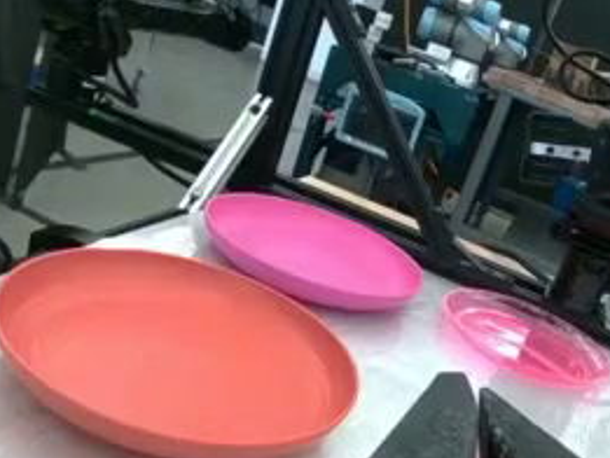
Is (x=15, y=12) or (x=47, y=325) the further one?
(x=15, y=12)

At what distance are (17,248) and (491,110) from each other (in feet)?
7.895

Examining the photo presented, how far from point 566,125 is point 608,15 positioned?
3.506 meters

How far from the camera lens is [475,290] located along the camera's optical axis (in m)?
0.716

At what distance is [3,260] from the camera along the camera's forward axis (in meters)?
0.501

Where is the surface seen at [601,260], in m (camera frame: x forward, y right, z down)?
(0.705, 0.289, 0.030)

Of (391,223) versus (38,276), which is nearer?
(38,276)

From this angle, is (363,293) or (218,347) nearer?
(218,347)

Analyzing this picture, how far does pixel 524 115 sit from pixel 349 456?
8.467 ft

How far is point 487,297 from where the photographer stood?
70.2 centimetres

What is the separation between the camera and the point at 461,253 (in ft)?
2.427

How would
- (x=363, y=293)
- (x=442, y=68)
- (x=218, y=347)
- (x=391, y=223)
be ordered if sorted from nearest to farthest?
1. (x=218, y=347)
2. (x=363, y=293)
3. (x=391, y=223)
4. (x=442, y=68)

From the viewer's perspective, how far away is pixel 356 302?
56.9cm

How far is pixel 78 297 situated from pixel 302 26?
398 millimetres

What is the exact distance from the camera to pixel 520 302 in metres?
0.716

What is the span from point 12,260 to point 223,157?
0.270 m

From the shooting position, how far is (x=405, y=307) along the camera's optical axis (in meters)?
0.636

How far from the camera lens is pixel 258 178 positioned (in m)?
0.793

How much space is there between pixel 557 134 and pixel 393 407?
0.279 meters

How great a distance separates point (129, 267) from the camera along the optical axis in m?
0.490

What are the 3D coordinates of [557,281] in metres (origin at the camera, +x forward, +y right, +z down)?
(0.733, 0.254, 0.053)

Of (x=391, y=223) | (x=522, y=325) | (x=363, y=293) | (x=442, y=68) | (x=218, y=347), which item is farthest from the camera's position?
(x=442, y=68)

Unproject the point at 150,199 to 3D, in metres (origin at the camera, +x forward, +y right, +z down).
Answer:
(0.718, -0.139, -0.026)
